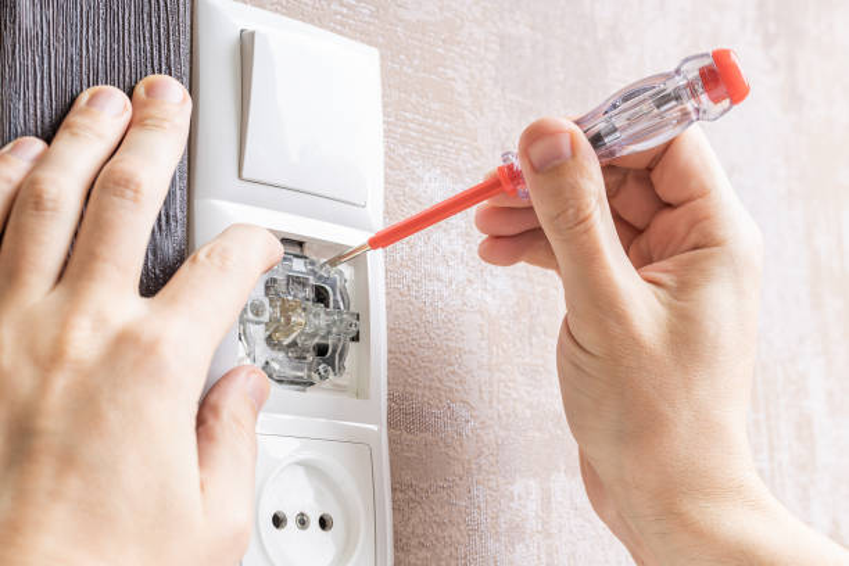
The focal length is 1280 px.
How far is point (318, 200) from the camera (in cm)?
51.6
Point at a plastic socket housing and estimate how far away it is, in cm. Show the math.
Position in the image: (298, 322)
Opposite edges: (293, 387), (307, 257)
Apparent size = sqrt((307 - 293)^2 + (387 - 257)^2) = 131 px
True size: about 5.1 cm
Distance from the camera = focal length * true size / apparent size = 1280 * 5.1 / 131 = 49.8 cm
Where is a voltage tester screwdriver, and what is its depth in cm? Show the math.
Position in the image: (605, 132)
Opposite edges: (330, 265), (738, 70)
Apparent size = sqrt((738 - 330)^2 + (265 - 70)^2) = 452 px
True size: about 16.7 cm
Distance from the camera = focal length * true size / apparent size = 1280 * 16.7 / 452 = 47.3 cm
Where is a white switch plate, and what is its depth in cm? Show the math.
Position in the image: (311, 115)
Opposite edges: (273, 32), (354, 204)
Apparent size = sqrt((354 - 273)^2 + (204 - 32)^2) = 190 px
True size: about 7.7 cm
Distance from the camera = focal length * true size / apparent size = 1280 * 7.7 / 190 = 51.9 cm
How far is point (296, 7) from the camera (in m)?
0.544
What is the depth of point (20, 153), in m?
0.451
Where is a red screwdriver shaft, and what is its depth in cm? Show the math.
Position in the image: (443, 210)
Opposite edges: (328, 264), (520, 171)
Apparent size = sqrt((520 - 328)^2 + (264 - 171)^2) = 213 px
True size: about 8.3 cm
Distance from the camera = focal length * true size / apparent size = 1280 * 8.3 / 213 = 49.9 cm
